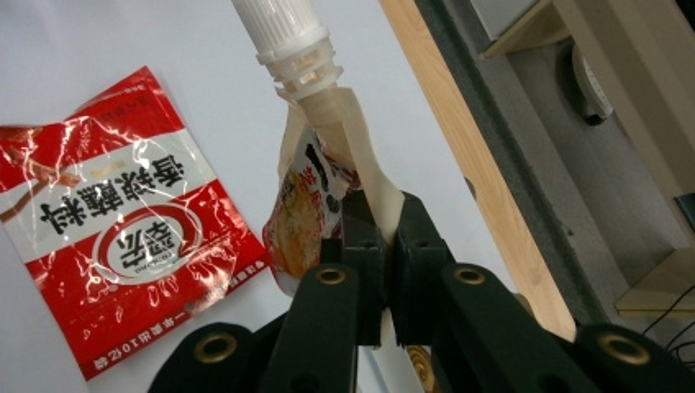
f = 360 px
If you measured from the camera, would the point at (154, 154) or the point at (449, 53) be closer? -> the point at (154, 154)
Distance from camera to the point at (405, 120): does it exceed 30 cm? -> yes
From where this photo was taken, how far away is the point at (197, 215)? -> about 32 cm
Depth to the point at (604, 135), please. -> about 166 cm
